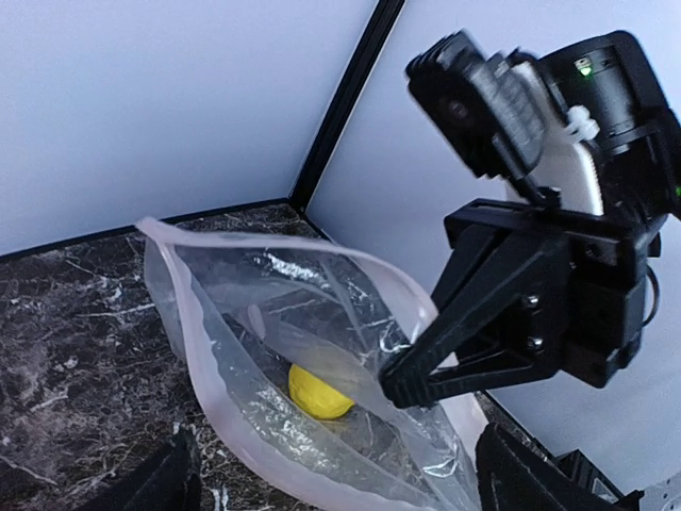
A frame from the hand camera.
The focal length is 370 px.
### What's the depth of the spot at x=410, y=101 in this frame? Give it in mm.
567

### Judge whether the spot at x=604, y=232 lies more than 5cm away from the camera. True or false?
True

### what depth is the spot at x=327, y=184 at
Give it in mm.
719

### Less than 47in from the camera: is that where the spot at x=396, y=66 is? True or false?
True

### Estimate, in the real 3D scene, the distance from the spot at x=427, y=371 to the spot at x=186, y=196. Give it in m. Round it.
0.51

